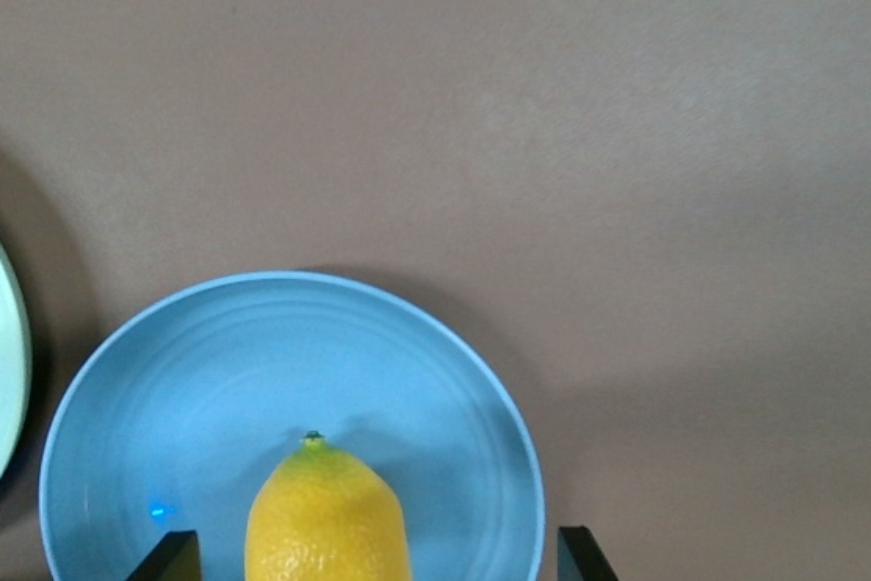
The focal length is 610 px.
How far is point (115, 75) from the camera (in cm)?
23.9
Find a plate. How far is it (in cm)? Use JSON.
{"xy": [199, 407], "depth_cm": 25.1}
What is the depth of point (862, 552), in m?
0.264
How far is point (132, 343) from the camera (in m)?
0.231
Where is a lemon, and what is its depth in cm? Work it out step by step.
Location: (329, 566)
Edges: (245, 560), (409, 560)
Size in the image = 409 - 245 = 164 px
Real size ≈ 5.9 cm
Distance = focal length · real size / size in the image = 610 · 5.9 / 164 = 21.9 cm
